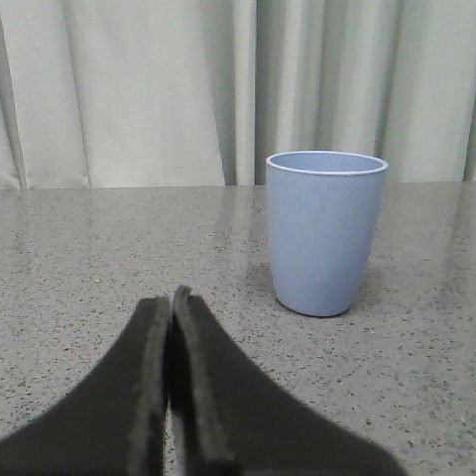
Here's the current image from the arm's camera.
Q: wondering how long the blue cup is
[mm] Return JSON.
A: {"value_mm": 121}
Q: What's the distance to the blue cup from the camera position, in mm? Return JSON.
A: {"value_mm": 310}
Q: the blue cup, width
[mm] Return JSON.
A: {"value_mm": 69}
